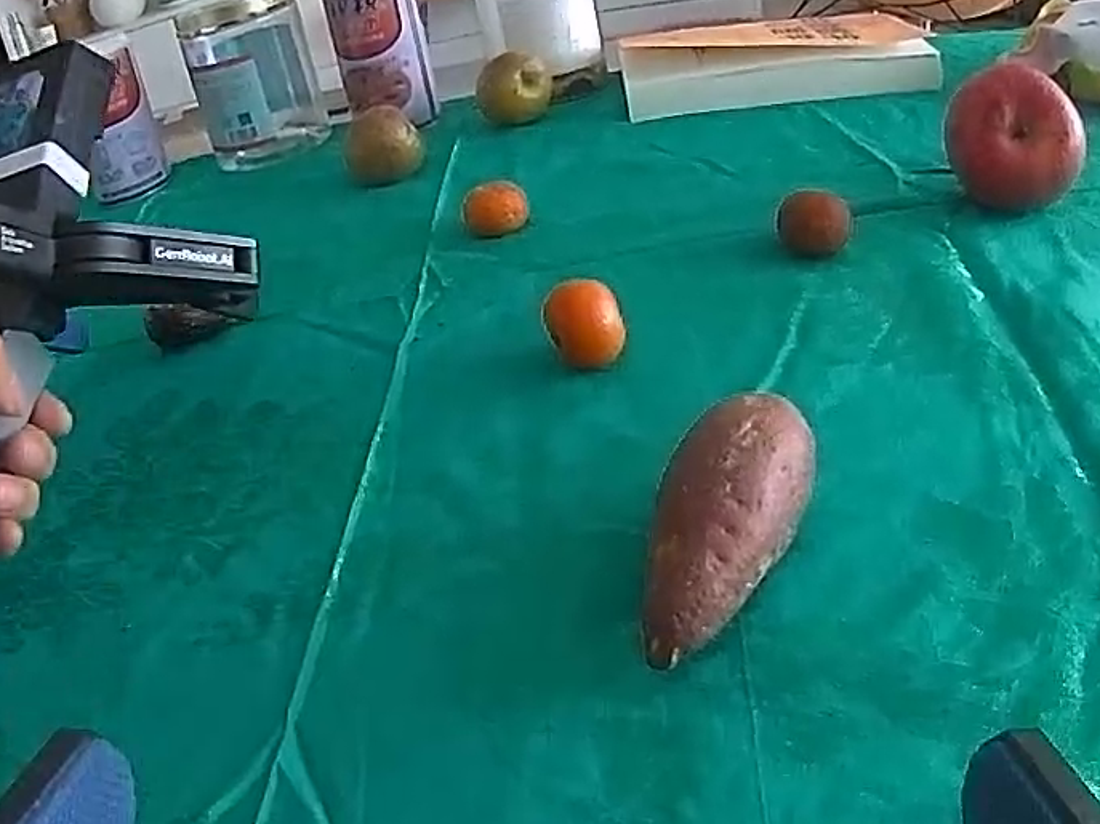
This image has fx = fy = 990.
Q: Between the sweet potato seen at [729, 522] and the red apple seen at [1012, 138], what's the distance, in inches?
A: about 10 inches
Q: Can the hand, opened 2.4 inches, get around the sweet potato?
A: yes
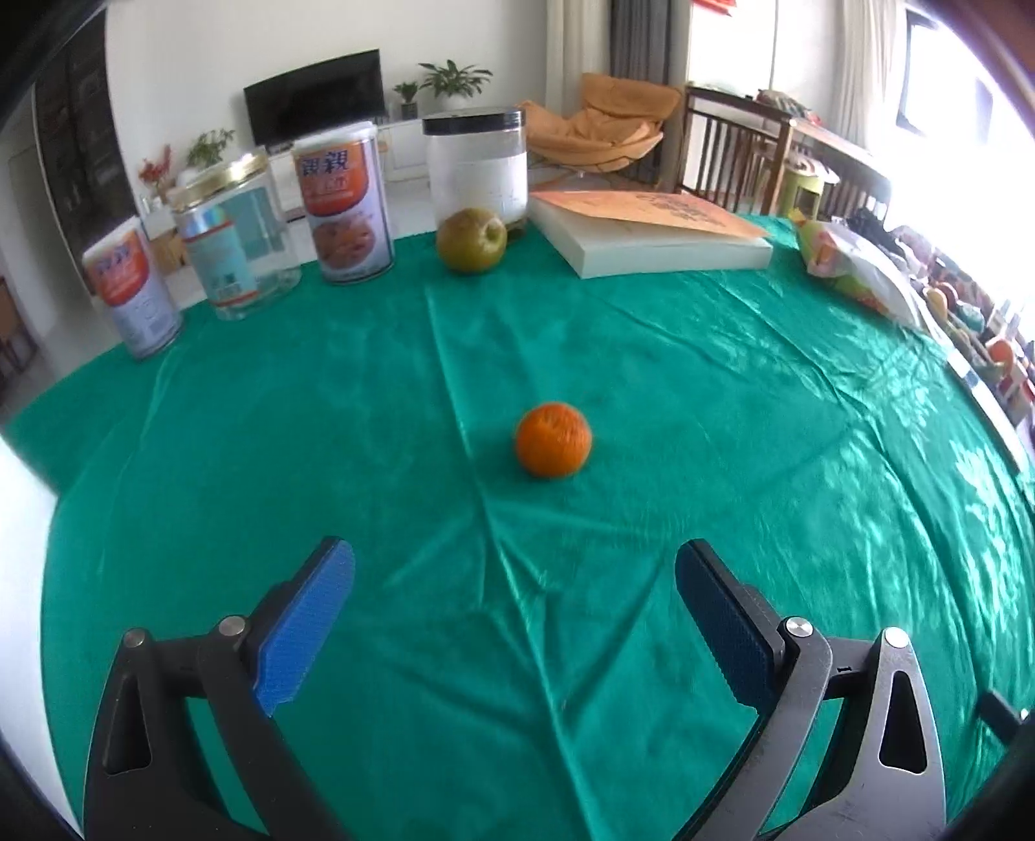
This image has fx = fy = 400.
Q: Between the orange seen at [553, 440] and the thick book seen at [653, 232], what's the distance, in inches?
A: about 9 inches
